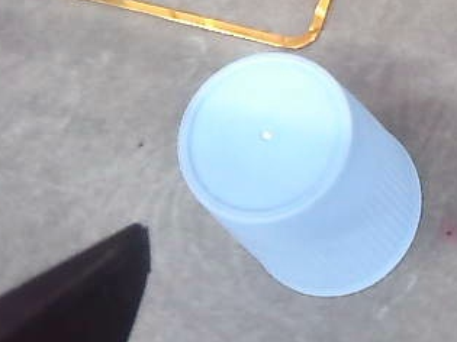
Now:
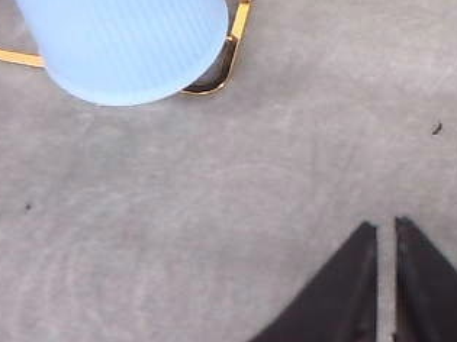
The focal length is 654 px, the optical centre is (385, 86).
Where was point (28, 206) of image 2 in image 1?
[140, 144]
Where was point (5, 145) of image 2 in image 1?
[120, 86]
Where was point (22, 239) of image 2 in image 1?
[135, 174]
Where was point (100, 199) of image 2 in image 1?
hidden
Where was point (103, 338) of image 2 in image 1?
[203, 271]
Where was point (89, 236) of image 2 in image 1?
hidden
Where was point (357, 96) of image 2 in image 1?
[450, 51]
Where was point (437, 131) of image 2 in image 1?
out of view
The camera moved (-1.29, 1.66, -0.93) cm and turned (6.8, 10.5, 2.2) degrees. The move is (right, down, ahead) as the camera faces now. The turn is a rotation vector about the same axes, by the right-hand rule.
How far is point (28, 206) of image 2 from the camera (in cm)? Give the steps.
Match in image 1: (140, 144)
Lens distortion: small
Without the rotation = (140, 144) rotated by (-6.8, -10.5, -2.2) degrees = (-11, 246)
Shift in y = 246 − 206 = 40 px
Pixels from centre = 246 − 86 = 160 px
Depth = (focal length × move down − pixels from centre × move ahead) / shift = (654 × 1.66 − 160 × (-0.93)) / 40 = (1085.64 − (-148.8)) / 40 = 1234.44 / 40 = 30.9 cm
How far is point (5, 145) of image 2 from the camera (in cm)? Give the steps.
Match in image 1: (120, 86)
Lens distortion: small
Without the rotation = (120, 86) rotated by (-6.8, -10.5, -2.2) degrees = (-34, 182)
Shift in x = -34 − 5 = -39 px
Pixels from centre = -34 − 385 = -419 px
Depth = (focal length × move right − pixels from centre × move ahead) / shift = (654 × (-1.29) − (-419) × (-0.93)) / (-39) = (-843.66 − 389.67) / (-39) = -1233.33 / (-39) = 31.6 cm
